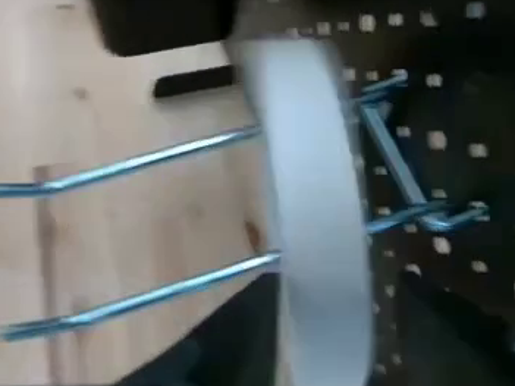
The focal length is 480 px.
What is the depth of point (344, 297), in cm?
9.9
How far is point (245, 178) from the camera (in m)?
0.345
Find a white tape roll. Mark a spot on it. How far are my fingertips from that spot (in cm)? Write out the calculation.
Where the fingertips would meet: pixel (336, 287), depth ~ 10.9 cm
White tape roll: pixel (288, 71), depth ~ 10.6 cm
Forward = object depth - fingertip depth = 10.6 - 10.9 = -0.3 cm
Right of the fingertips ~ -1.1 cm
Down from the fingertips ~ -4.9 cm
Total distance = sqrt(forward**2 + right**2 + down**2) = sqrt((-0.3)**2 + (-1.1)**2 + (-4.9)**2) = 5.0 cm
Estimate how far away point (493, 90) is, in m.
0.115
